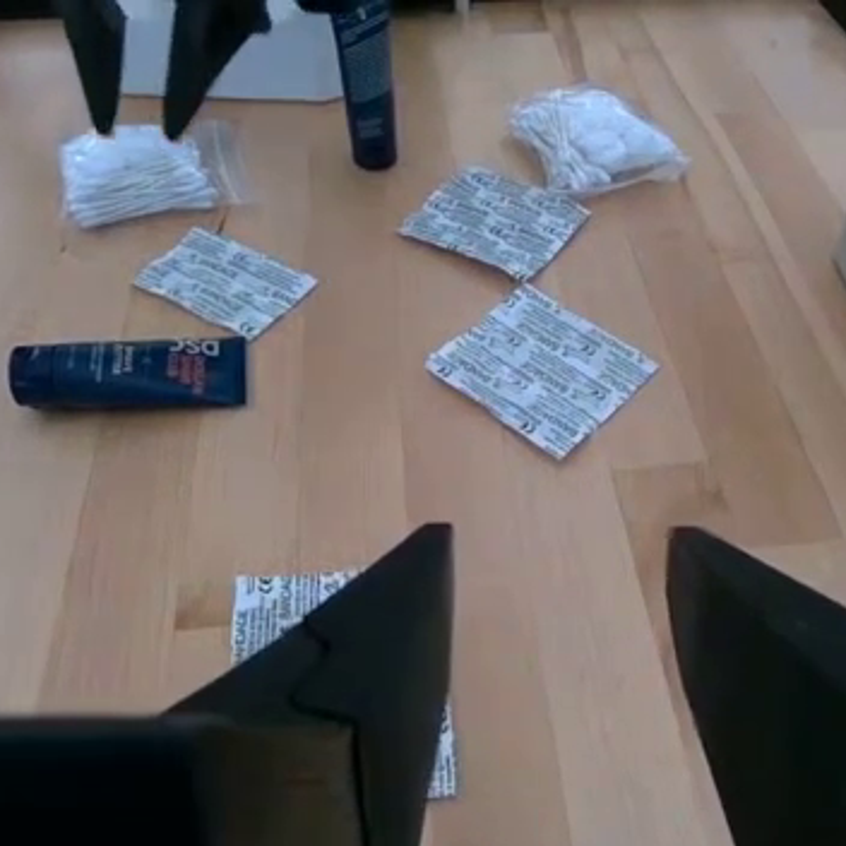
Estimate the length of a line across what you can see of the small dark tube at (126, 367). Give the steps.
Actual span ≈ 3.2 cm
Edge pixels: (126, 343), (128, 408)
Span in the image = sqrt((128 - 126)^2 + (408 - 343)^2) = 65 px
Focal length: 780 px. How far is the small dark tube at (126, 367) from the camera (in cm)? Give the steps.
Depth = focal length * actual span / span in the image = 780 * 3.2 / 65 = 38.4 cm
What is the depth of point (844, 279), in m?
0.44
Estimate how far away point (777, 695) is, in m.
0.07
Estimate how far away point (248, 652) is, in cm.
29.9
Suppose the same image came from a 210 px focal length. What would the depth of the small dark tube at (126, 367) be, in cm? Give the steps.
Depth = focal length * actual span / span in the image = 210 * 3.2 / 65 = 10.3 cm
